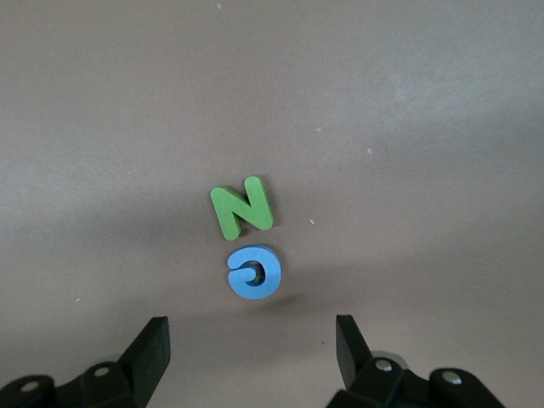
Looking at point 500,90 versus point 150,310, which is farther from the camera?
point 150,310

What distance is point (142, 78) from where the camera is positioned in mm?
189

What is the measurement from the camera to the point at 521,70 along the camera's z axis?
0.17 m

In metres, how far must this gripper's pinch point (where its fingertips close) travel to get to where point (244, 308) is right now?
0.04

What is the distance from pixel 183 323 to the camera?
8.16 inches

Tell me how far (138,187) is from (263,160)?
0.254 feet

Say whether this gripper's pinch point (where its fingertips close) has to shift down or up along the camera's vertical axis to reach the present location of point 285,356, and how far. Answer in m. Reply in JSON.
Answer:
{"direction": "down", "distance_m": 0.035}

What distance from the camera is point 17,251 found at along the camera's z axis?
0.683 ft

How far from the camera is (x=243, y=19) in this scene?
0.594ft

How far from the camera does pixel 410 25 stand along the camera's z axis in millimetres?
176

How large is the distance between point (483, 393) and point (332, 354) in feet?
0.39

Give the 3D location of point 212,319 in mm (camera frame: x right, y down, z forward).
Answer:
(-39, 71, 205)

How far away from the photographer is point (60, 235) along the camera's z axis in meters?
0.20

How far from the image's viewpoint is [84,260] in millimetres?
206

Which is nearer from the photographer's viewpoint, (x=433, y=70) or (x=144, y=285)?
(x=433, y=70)

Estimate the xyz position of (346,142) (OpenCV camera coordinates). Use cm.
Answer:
(4.1, -3.6, 18.6)

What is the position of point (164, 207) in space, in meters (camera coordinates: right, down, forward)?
(-0.066, 0.001, 0.198)

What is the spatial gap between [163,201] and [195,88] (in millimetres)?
69

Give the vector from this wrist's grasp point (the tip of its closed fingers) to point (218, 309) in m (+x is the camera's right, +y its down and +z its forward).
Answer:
(-0.024, 0.005, 0.041)

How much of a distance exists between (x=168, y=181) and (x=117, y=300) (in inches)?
3.32

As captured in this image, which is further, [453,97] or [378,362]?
[453,97]

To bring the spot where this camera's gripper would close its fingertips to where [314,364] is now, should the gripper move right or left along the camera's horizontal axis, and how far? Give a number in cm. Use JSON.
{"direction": "right", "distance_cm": 3.6}

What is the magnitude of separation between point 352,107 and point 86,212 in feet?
0.56

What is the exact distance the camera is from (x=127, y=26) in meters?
0.19

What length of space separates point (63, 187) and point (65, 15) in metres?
0.10
